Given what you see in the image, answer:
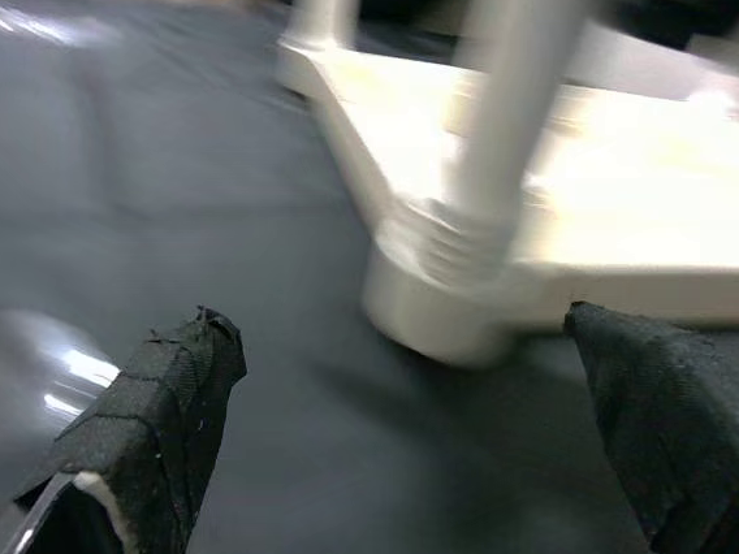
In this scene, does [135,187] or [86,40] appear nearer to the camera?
[135,187]

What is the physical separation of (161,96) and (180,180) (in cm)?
15.9

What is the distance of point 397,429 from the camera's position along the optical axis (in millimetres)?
181

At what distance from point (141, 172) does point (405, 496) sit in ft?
0.86

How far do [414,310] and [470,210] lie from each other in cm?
4.7

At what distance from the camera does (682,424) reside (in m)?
0.07

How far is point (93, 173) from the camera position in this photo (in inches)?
12.54

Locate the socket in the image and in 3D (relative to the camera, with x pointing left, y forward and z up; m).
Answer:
[446, 294], at (-0.026, 0.176, -0.006)

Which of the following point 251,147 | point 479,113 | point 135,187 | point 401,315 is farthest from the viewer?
point 251,147

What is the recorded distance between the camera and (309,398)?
0.19 meters

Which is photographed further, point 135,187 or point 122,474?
point 135,187

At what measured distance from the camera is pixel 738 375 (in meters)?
0.07

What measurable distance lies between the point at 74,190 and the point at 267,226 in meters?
0.11

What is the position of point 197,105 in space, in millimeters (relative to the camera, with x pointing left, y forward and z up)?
(143, 437, 142)

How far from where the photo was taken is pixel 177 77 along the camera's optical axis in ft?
1.61

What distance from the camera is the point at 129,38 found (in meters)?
0.59

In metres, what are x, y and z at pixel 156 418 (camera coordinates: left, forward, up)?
(0.028, 0.068, -0.018)

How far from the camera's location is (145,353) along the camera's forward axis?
0.08 m
